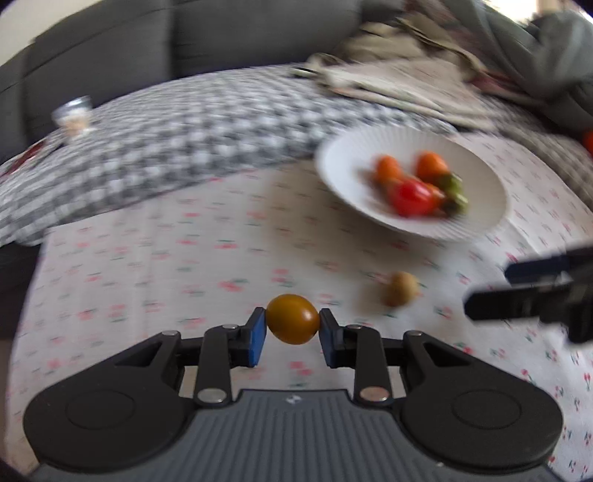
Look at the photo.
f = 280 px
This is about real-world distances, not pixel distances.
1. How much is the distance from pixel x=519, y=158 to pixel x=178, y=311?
Roughly 53.5 cm.
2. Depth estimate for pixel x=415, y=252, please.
Roughly 23.9 cm.
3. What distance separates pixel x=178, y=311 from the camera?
Roughly 21.4 cm.
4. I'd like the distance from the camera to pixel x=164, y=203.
Roughly 31.1 cm.
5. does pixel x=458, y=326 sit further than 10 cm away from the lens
Yes.
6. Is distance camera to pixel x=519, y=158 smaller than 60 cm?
Yes.
